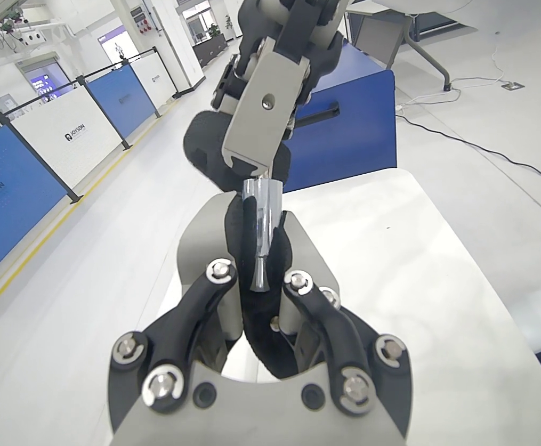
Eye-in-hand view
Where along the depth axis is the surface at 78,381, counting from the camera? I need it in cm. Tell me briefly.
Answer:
About 115.6 cm from the camera.
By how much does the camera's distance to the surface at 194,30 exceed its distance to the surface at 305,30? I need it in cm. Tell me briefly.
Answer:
About 607.0 cm.
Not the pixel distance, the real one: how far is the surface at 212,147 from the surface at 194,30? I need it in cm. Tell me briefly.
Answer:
approx 798.1 cm
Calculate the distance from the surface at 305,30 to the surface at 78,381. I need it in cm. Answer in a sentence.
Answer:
That's roughly 165.1 cm.
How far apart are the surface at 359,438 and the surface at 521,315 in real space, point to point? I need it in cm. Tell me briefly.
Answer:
roughly 80.2 cm
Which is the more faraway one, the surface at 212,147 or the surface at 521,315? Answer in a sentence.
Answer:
The surface at 521,315 is more distant.
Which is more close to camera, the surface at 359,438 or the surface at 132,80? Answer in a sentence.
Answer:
The surface at 359,438 is the nearer one.
